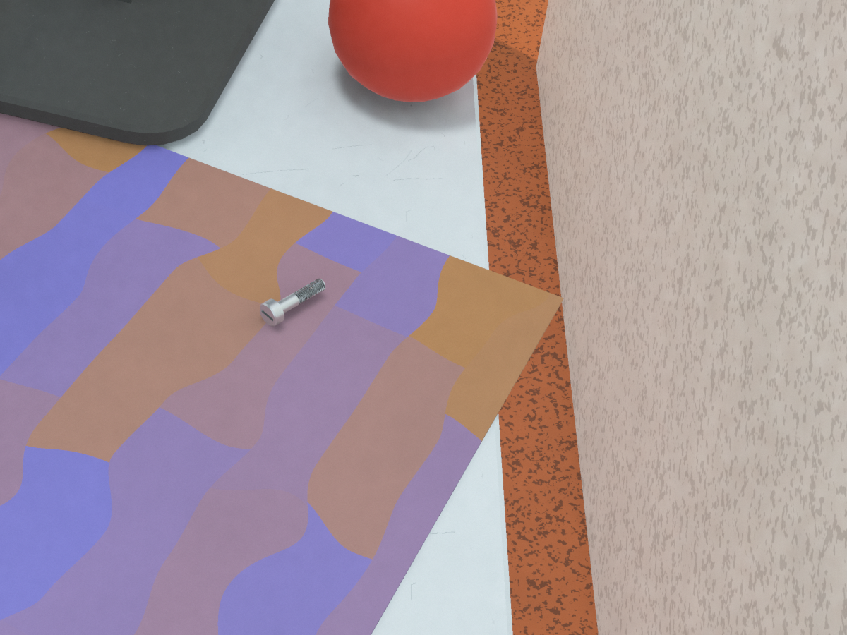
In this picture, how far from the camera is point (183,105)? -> Looks like 67.5 cm.
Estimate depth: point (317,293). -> Maybe 61.3 cm.
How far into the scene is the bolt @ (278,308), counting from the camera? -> 59.8 cm.
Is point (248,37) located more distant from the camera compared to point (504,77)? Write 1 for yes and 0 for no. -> 0
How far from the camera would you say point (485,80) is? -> Roughly 206.9 cm from the viewpoint.
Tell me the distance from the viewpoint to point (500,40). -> Approximately 213.6 cm.
